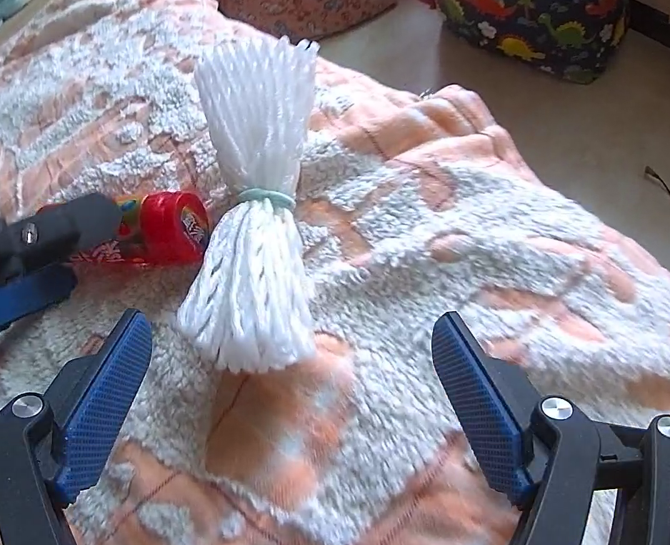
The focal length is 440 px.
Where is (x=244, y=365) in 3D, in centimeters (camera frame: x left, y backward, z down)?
(2.9, -13.8, 3.1)

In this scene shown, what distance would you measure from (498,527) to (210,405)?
0.11m

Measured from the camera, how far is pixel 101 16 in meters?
0.40

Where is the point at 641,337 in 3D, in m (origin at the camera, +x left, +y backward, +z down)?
(-0.118, -0.137, 0.029)

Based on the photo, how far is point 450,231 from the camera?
0.557ft

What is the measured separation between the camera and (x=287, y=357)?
13.8 centimetres

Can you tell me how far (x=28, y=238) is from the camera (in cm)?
10.9

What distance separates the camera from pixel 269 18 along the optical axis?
1.05 metres

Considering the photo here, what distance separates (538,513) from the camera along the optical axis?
5.8cm

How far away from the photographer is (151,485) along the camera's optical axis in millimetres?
143

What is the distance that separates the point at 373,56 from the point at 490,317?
108.4 cm

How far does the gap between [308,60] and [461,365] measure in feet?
0.47

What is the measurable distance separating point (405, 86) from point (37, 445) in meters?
1.05

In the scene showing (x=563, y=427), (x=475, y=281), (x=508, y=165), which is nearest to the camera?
(x=563, y=427)

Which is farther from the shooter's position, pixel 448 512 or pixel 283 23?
pixel 283 23

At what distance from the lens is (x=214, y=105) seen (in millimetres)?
172

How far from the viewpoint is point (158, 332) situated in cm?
17.4

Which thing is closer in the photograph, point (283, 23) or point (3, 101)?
point (3, 101)

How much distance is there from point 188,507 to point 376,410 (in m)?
0.08

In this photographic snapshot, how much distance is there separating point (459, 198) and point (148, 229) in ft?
0.43

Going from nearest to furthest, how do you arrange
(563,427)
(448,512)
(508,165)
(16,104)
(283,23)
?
(563,427)
(448,512)
(508,165)
(16,104)
(283,23)

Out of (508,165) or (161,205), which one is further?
(508,165)

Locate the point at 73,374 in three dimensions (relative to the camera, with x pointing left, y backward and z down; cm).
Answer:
(5.9, -8.7, 2.6)
